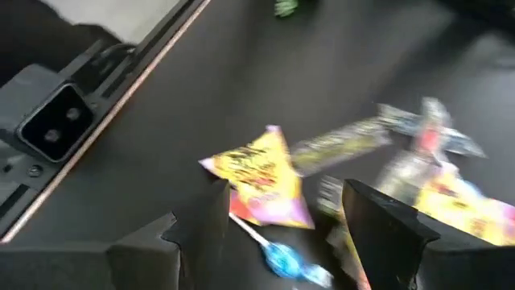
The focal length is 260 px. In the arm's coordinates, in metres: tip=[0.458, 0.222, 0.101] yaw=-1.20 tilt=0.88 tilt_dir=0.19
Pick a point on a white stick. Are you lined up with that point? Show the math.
White stick: at (249, 229)
Where the gripper would land if lowered vertically: (249, 230)
Offset right in the image ≈ 0.000 m
Offset up in the image ≈ 0.000 m
Image right, in the arm's axes = (cos(yaw), sin(yaw)) = (cos(-1.20), sin(-1.20)) = (0.362, -0.932)
Image up, in the arm's axes = (-sin(yaw), cos(yaw)) = (0.932, 0.362)
Move = offset right × image right + offset up × image up = 0.000 × (0.362, -0.932) + 0.000 × (0.932, 0.362) = (0.000, 0.000) m
New position = tip + move = (0.458, 0.222) + (0.000, 0.000) = (0.458, 0.222) m
Length of the move = √(0.000² + 0.000²) = 0.000 m
Lined up (within 0.02 m)? 0.000 < 0.02, so yes
